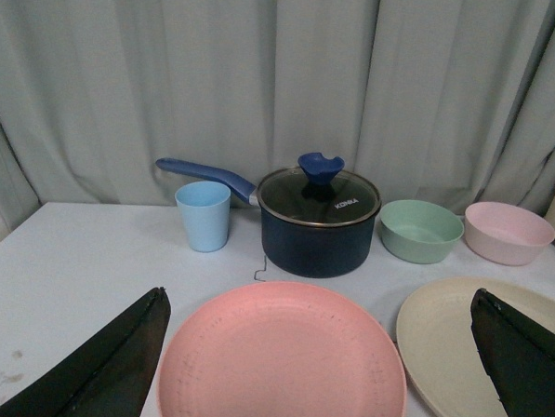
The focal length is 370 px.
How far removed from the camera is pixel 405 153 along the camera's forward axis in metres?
0.56

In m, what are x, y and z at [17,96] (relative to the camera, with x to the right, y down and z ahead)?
(-0.369, -0.159, 0.524)

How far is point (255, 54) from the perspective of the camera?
488 mm

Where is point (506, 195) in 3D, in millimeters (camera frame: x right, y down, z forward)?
(381, -21, 613)

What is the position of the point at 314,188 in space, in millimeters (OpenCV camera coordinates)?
(51, -27, 514)

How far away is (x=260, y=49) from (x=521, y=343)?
1.562ft

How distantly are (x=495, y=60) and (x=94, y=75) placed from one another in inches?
21.32

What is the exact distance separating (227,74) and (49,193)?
384 millimetres

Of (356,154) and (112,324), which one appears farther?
(356,154)

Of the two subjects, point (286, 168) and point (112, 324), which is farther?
point (286, 168)

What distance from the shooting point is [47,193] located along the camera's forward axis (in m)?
0.64

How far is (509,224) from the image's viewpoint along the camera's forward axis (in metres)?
0.60

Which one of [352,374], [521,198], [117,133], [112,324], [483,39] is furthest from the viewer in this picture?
[521,198]

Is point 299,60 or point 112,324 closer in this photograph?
point 112,324

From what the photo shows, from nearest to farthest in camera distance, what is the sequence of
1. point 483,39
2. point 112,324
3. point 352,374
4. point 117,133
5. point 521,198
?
point 112,324, point 352,374, point 483,39, point 117,133, point 521,198

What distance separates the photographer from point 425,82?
0.50m

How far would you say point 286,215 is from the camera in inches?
18.23

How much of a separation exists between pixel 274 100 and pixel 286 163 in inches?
4.01

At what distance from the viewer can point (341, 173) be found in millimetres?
557

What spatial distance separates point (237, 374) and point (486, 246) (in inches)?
15.58

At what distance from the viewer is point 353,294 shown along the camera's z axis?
474 millimetres

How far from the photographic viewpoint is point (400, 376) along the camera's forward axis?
1.083 ft

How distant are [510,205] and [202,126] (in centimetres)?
52.6
